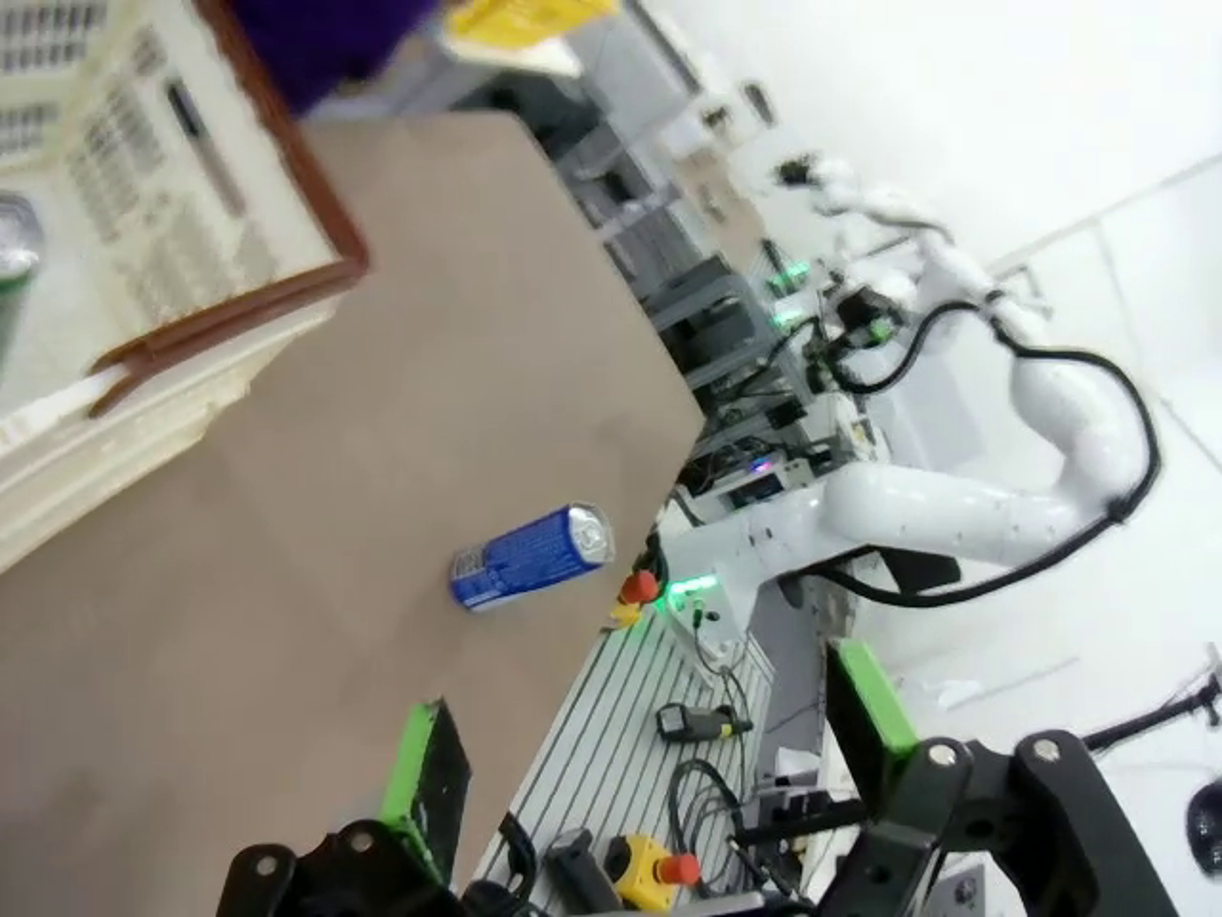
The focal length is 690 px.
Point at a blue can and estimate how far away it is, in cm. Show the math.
Pixel: (531, 554)
Opposite edges: (517, 528), (541, 589)
Size in the image = sqrt((541 - 517)**2 + (589 - 528)**2) = 66 px
Physical size ~ 4.7 cm
Distance from the camera = focal length * physical size / size in the image = 690 * 4.7 / 66 = 49.1 cm
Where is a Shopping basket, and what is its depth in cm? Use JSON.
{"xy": [174, 213], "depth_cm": 30.8}
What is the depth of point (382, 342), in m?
0.554
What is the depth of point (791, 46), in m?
3.530
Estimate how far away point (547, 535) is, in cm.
47.8
